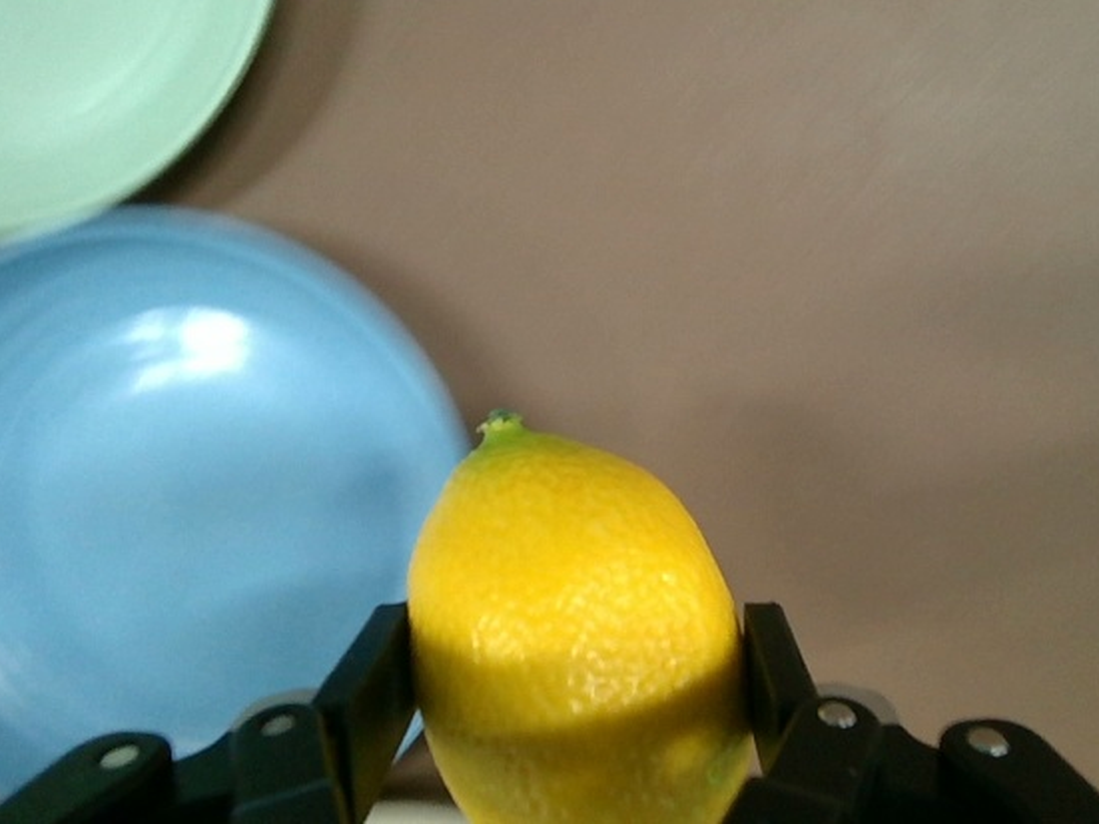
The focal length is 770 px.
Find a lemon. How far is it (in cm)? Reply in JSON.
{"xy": [575, 613], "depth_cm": 12.8}
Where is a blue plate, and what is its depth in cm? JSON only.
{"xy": [224, 439], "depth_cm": 25.9}
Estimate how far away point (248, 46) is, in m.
0.234
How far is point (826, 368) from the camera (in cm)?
25.1
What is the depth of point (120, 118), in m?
0.247
